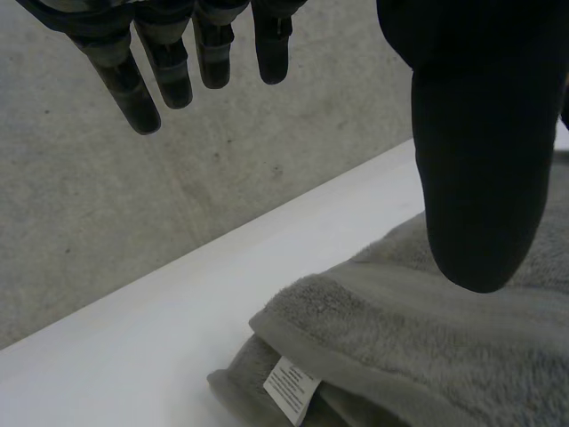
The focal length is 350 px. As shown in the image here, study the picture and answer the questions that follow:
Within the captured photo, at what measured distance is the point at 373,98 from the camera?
0.870 meters

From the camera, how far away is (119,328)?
437 millimetres

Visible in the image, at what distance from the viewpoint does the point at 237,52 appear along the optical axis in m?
0.699

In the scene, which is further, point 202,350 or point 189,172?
point 189,172

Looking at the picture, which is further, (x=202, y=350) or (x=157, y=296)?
(x=157, y=296)

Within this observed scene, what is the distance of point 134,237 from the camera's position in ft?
2.071

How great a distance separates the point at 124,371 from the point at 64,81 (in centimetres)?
48.4

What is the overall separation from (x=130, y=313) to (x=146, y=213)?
21.9 cm

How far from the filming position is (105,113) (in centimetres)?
59.6

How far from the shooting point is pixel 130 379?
313 mm

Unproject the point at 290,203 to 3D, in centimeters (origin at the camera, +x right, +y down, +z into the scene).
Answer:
(1.0, -2.8, 74.6)

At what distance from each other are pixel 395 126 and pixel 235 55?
45.2 cm

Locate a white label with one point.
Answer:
[292,384]

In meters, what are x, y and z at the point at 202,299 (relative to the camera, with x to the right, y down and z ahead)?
(-0.102, 0.102, 0.429)

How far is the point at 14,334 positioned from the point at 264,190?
1.638 ft

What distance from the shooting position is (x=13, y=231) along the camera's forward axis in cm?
54.7

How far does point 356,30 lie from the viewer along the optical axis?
83.3 centimetres
